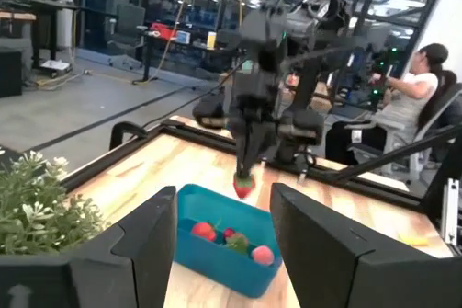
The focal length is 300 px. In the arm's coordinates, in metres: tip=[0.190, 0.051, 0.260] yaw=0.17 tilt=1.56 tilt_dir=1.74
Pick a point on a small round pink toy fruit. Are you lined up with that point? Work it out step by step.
Small round pink toy fruit: at (262, 254)
Spot straight below the gripper: below the image
Gap right in the image: about 0.146 m
Gap up in the image: about 0.271 m
Image right, in the arm's axes = (cos(yaw), sin(yaw)) = (cos(0.17), sin(0.17)) = (0.986, 0.169)
Image up, in the arm's axes = (-sin(yaw), cos(yaw)) = (-0.169, 0.986)
Move = gap right * image right + gap up * image up = 0.146 * (0.986, 0.169) + 0.271 * (-0.169, 0.986) = (0.098, 0.292) m
Goal = tip + move = (0.190, 0.051) + (0.098, 0.292) = (0.288, 0.343) m
Distance to move = sqrt(0.098^2 + 0.292^2) = 0.308 m
Lined up (within 0.02 m)? 0.308 >= 0.02, so no
